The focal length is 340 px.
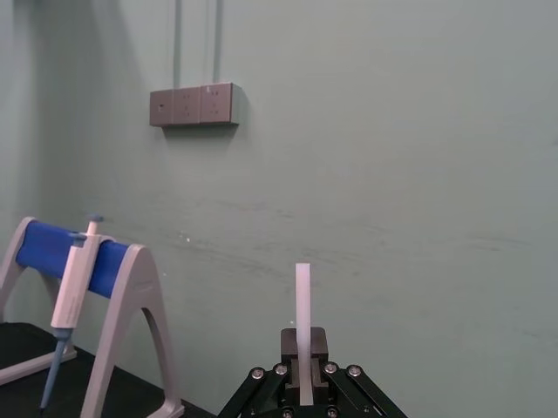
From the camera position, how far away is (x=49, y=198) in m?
1.187

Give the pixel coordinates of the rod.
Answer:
[302, 321]

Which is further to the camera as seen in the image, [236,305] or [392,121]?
[236,305]

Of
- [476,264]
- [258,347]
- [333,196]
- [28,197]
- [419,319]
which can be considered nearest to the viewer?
[476,264]

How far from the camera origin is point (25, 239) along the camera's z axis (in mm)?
546

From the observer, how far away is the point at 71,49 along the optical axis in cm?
108.1

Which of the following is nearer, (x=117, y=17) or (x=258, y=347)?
(x=258, y=347)

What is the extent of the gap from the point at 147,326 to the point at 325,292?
558mm

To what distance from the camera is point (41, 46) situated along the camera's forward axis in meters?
1.161

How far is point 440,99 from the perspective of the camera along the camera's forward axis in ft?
1.931

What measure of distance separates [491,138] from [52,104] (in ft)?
4.224

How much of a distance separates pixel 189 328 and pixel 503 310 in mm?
709

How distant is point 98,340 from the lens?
3.522 feet

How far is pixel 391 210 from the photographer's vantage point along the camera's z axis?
0.637 metres

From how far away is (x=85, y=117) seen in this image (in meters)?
1.064

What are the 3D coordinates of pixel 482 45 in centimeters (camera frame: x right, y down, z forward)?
(32.7, -27.7, 55.6)

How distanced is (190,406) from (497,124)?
2.192ft

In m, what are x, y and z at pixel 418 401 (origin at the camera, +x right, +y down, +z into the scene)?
(0.252, 0.348, 0.631)
